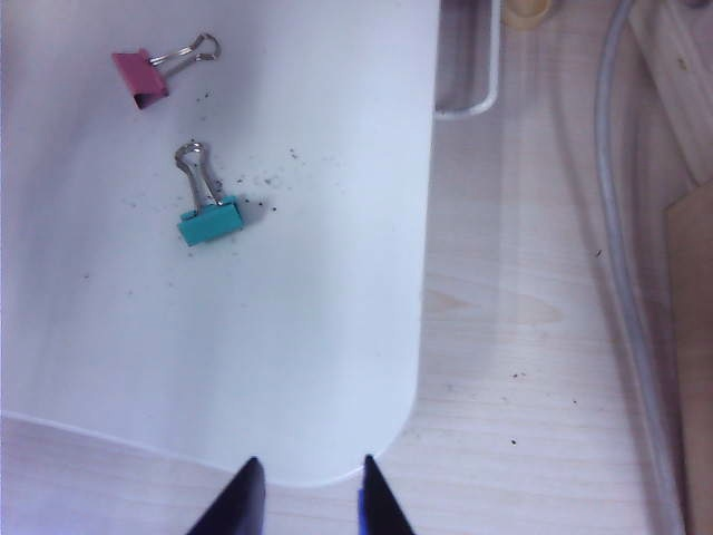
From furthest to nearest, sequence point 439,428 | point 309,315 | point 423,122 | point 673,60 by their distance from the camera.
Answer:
point 673,60, point 439,428, point 423,122, point 309,315

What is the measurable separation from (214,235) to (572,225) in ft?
0.653

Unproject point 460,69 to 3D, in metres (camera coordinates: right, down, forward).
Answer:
(0.060, -0.121, 0.315)

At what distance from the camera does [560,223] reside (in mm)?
293

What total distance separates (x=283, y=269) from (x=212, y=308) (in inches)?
1.38

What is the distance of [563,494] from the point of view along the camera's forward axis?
0.849 feet

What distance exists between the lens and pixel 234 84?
24.7cm

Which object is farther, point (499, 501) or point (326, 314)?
point (499, 501)

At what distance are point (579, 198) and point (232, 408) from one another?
0.731 ft

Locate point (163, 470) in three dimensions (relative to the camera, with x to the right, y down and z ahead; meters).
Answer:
(-0.102, 0.105, 0.261)

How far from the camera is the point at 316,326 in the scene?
0.219 m

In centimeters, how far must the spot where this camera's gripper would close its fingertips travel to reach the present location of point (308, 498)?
18.2

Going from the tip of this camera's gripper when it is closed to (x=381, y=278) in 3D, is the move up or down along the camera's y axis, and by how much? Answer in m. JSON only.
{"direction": "up", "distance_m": 0.032}

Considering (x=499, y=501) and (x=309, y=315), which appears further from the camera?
(x=499, y=501)

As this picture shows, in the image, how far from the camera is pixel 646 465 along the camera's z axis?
0.861 feet

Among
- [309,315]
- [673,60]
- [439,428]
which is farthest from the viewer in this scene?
[673,60]

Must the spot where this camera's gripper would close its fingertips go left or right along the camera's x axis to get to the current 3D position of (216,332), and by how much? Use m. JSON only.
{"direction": "left", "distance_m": 0.054}

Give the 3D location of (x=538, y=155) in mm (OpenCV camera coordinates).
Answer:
(105, -66, 303)

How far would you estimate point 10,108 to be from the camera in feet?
0.805

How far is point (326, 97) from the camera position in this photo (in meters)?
0.245

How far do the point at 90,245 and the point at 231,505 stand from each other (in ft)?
0.607

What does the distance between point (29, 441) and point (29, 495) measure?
0.027m

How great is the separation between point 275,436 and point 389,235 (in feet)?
0.323

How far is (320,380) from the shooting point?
21.4 cm

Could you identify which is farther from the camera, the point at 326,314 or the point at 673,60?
the point at 673,60

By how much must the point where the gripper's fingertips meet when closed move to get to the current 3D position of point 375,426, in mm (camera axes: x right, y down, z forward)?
(14, 29, 114)

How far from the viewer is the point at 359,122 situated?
0.792 ft
